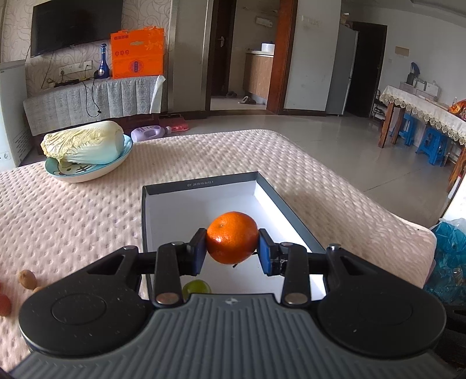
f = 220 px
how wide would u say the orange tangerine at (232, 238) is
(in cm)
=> 3.6 cm
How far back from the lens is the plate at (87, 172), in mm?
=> 311 mm
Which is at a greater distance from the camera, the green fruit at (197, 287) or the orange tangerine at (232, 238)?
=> The green fruit
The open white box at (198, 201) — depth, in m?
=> 0.309 m
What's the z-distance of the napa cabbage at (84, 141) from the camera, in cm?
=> 33.5 cm
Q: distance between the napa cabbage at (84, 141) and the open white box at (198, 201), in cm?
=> 25.2 cm
